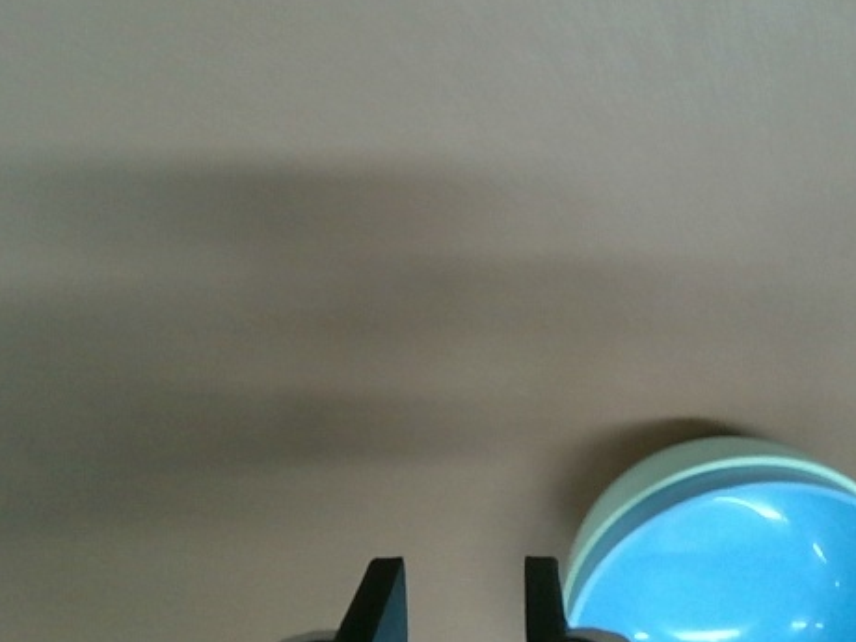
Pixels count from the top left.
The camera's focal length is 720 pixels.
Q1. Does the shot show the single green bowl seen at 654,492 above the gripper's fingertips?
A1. Yes.

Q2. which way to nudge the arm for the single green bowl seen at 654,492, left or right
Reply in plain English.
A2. Should be right.

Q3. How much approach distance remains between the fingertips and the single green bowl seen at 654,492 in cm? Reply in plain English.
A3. Roughly 9.6 cm ahead of the tips.

